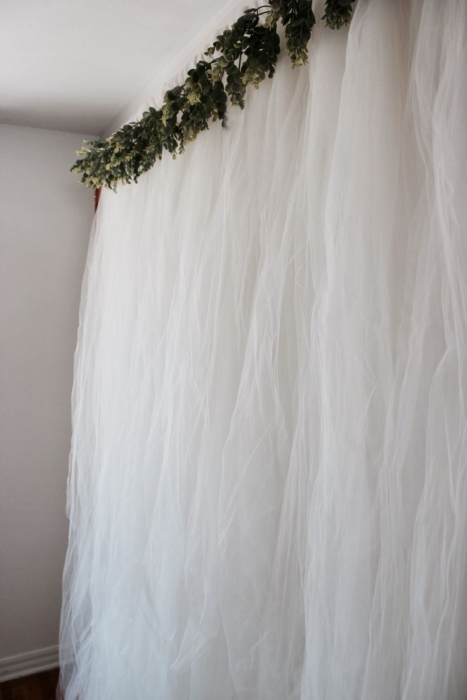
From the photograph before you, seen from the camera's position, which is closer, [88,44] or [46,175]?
[88,44]

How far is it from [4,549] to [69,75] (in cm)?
223

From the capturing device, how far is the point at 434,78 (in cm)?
105

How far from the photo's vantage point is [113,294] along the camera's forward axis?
2.46 m

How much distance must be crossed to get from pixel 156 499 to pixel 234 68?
4.22ft

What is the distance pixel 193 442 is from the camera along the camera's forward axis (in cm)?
174

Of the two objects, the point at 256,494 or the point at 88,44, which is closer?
the point at 256,494

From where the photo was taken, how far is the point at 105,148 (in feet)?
7.93

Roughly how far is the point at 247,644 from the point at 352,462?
0.63 meters

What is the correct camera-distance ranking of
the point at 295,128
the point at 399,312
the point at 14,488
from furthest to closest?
the point at 14,488, the point at 295,128, the point at 399,312

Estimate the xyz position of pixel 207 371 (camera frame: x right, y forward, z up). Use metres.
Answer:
(-0.07, 1.69, -0.06)

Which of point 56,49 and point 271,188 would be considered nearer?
point 271,188

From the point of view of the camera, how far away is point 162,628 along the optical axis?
184 cm

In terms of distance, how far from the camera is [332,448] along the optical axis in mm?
1197

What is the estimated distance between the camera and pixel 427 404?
3.42 feet

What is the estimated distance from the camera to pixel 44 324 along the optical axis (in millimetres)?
3088

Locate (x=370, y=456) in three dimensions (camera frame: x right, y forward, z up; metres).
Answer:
(0.26, 1.15, -0.20)

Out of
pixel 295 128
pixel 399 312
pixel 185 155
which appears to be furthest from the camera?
pixel 185 155

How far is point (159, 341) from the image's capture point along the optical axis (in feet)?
6.64

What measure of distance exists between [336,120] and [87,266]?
1.79 meters

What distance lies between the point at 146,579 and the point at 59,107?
207cm

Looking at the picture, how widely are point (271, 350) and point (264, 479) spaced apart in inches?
12.4

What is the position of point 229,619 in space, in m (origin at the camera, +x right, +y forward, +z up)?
(-0.01, 1.51, -0.68)
